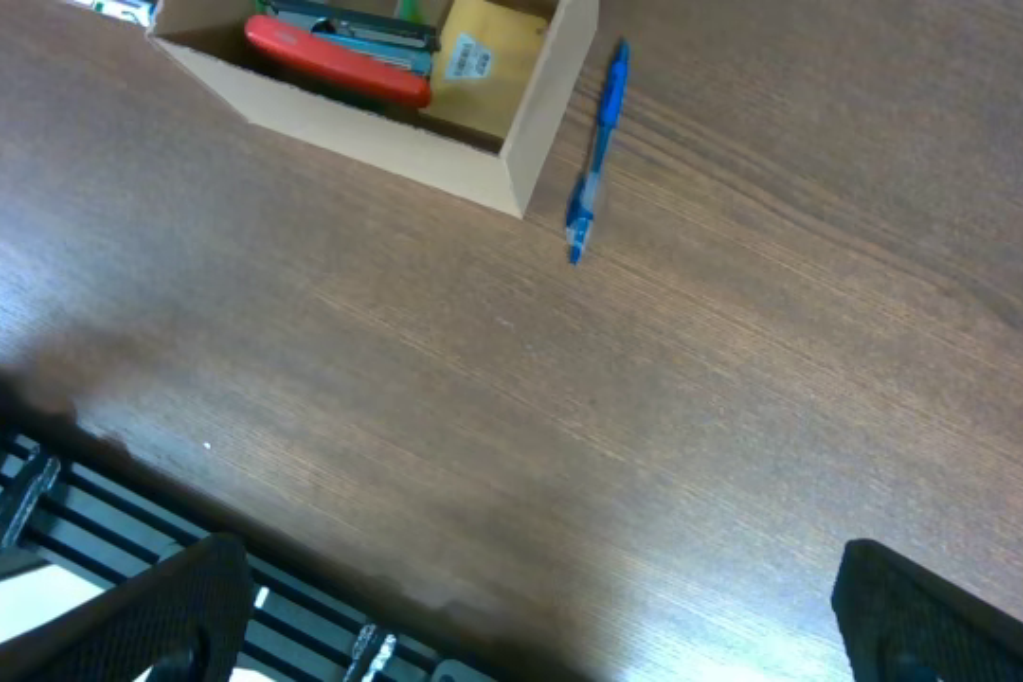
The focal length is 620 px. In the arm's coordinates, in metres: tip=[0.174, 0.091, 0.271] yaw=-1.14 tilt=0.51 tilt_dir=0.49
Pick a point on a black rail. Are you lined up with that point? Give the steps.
Black rail: pixel (61, 512)
Where the gripper would land: (562, 433)
Gap right in the image ≈ -0.302 m
Gap up in the image ≈ -0.051 m
Image right, in the arm's axes = (cos(yaw), sin(yaw)) = (cos(-1.14), sin(-1.14)) = (0.418, -0.909)
Image up, in the arm's axes = (-sin(yaw), cos(yaw)) = (0.909, 0.418)
Move = gap right × image right + gap up × image up = -0.302 × (0.418, -0.909) + (-0.051) × (0.909, 0.418) = (-0.173, 0.253) m
New position = tip + move = (0.174, 0.091) + (-0.173, 0.253) = (0.001, 0.344) m
Length of the move = √((-0.173)² + 0.253²) = 0.306 m
Lined up (within 0.02 m)? 0.306 ≥ 0.02, so no
